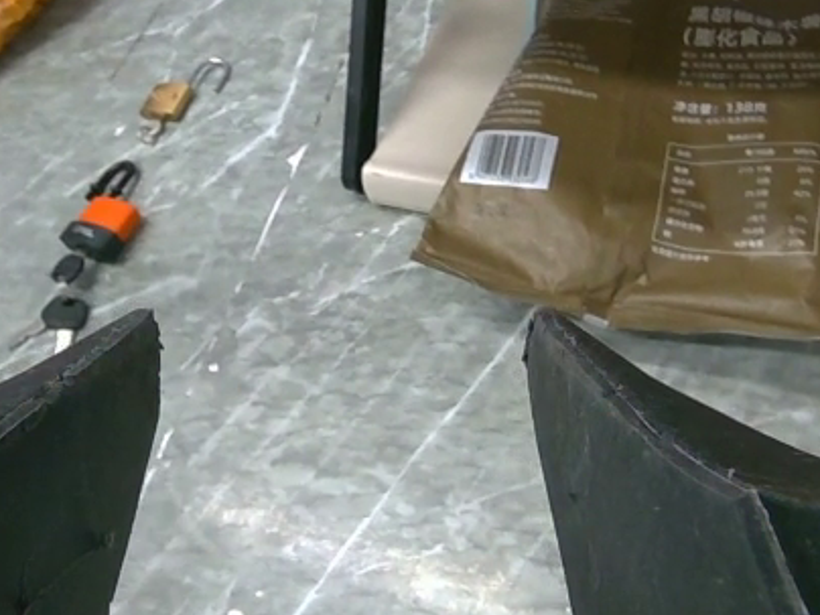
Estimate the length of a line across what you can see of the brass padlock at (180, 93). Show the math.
Real span ≈ 7.8 cm
Endpoints: (148, 119), (223, 60)
Apparent span = √((223 - 148)² + (119 - 60)²) = 95 px
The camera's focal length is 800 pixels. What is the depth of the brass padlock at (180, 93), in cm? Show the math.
Depth = focal length × real span / apparent span = 800 × 7.8 / 95 = 65.7 cm
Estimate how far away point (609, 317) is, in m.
0.38
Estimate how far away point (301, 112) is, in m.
0.59
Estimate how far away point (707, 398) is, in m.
0.38
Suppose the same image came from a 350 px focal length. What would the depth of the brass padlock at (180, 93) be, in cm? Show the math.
Depth = focal length × real span / apparent span = 350 × 7.8 / 95 = 28.7 cm
